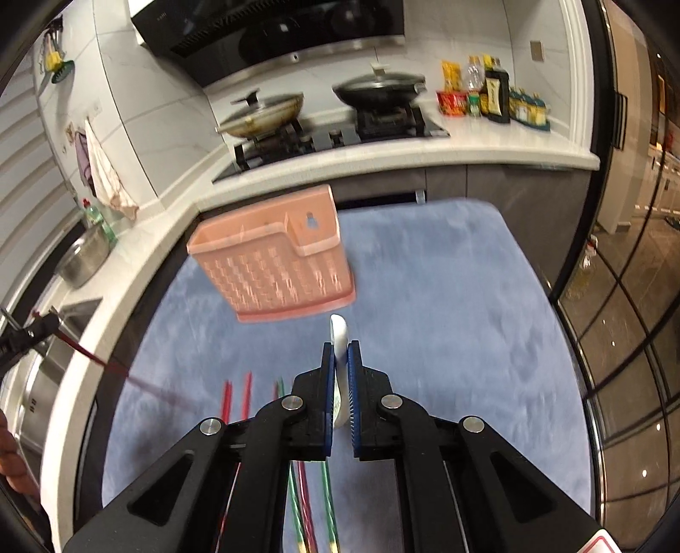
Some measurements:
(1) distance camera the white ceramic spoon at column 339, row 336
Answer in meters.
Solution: Approximately 0.122 m.
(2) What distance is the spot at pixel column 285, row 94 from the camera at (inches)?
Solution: Approximately 29.1 in.
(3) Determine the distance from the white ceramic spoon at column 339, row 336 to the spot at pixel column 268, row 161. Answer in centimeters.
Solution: Approximately 77.9 cm.
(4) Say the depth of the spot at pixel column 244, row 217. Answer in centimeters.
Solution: Approximately 31.9 cm.
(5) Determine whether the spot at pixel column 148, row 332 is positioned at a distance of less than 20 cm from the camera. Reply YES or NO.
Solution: NO.
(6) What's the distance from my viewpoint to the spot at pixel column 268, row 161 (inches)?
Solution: Approximately 29.1 in.
